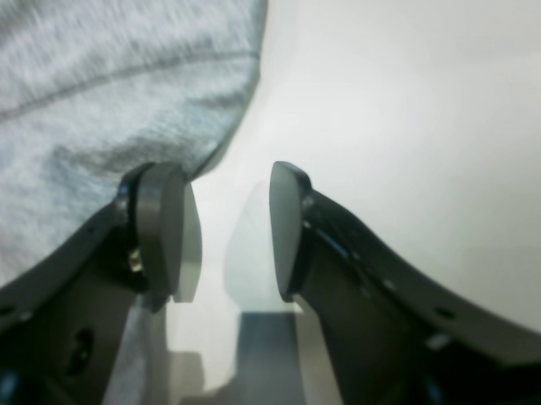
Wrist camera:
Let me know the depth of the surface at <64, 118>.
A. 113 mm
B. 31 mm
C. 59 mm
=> A. 113 mm
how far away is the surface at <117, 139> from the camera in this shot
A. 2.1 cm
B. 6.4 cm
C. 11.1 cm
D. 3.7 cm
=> C. 11.1 cm
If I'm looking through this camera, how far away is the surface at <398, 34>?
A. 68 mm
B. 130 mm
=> B. 130 mm
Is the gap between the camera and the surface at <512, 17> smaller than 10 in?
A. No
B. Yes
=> B. Yes
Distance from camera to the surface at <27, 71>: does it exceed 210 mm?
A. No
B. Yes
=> A. No
